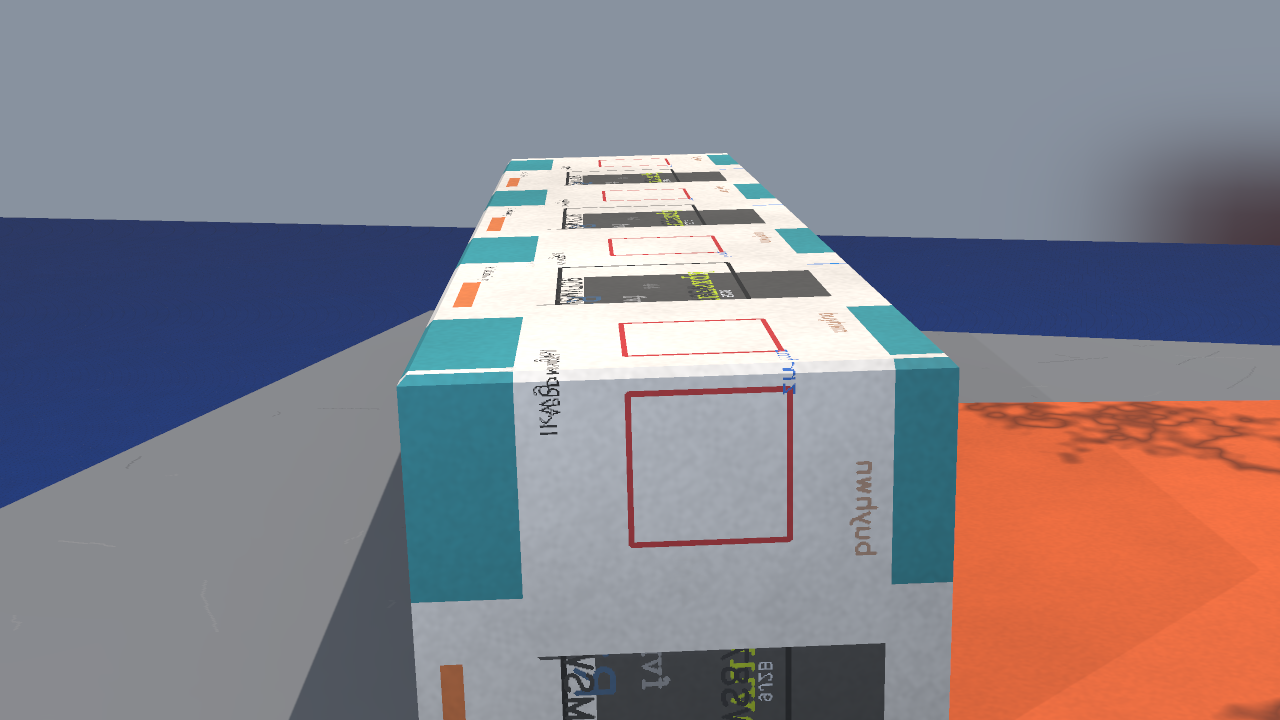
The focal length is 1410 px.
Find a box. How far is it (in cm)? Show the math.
Location: (673, 463)
Edges: (400, 436), (957, 436)
Size in the image = 957 - 400 = 557 px
Actual size ≈ 4.8 cm
Distance from the camera = focal length × actual size / size in the image = 1410 × 4.8 / 557 = 12.2 cm
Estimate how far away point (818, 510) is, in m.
0.124
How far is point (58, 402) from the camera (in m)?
2.728
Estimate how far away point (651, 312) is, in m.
0.143
